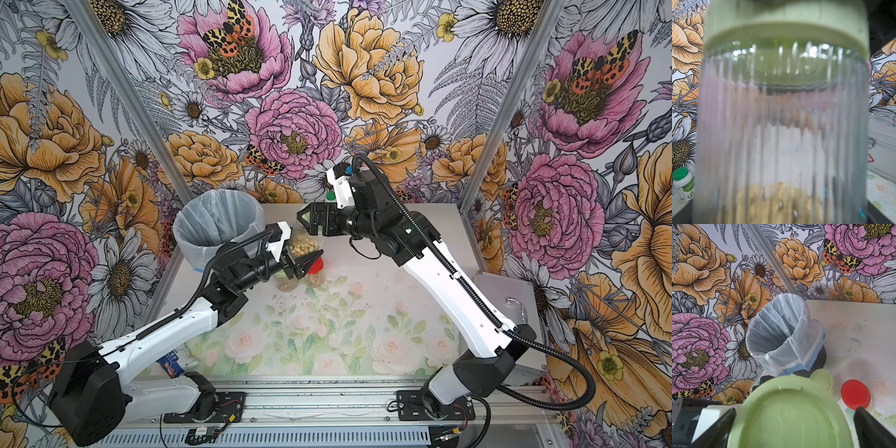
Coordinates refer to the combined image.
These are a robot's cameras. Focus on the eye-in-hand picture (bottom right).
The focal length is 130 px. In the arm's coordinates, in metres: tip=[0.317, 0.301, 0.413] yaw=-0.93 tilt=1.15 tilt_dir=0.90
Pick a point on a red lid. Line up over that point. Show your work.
Red lid: pixel (855, 396)
Going straight down, the gripper lands at: (796, 412)
Error right in the picture ≈ 0.012 m
Error up in the picture ≈ 0.066 m
Picture right, in the arm's axes = (cos(yaw), sin(yaw)) = (cos(-0.93), sin(-0.93)) = (0.598, -0.802)
Picture up, in the arm's axes = (-sin(yaw), cos(yaw)) = (0.802, 0.598)
Move = error right × picture right + error up × picture up = 0.012 × (0.598, -0.802) + 0.066 × (0.802, 0.598) = (0.060, 0.030) m
New position = tip + move = (0.317, 0.301) + (0.060, 0.030) = (0.377, 0.331) m
Length of the move = √(0.060² + 0.030²) = 0.067 m
Lined up before moving (within 0.02 m)? 0.067 ≥ 0.02, so no
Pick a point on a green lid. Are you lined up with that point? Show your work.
Green lid: pixel (822, 379)
Going straight down, the gripper lands at: (796, 412)
Error right in the picture ≈ -0.066 m (measured in the arm's xy plane; from this camera angle, the point appears right of the landing spot)
Error up in the picture ≈ 0.119 m
Picture right, in the arm's axes = (cos(yaw), sin(yaw)) = (cos(-0.93), sin(-0.93)) = (0.598, -0.802)
Picture up, in the arm's axes = (-sin(yaw), cos(yaw)) = (0.802, 0.598)
Move = error right × picture right + error up × picture up = -0.066 × (0.598, -0.802) + 0.119 × (0.802, 0.598) = (0.056, 0.124) m
New position = tip + move = (0.317, 0.301) + (0.056, 0.124) = (0.373, 0.425) m
Length of the move = √(0.056² + 0.124²) = 0.136 m
Lined up (within 0.02 m)? 0.136 ≥ 0.02, so no
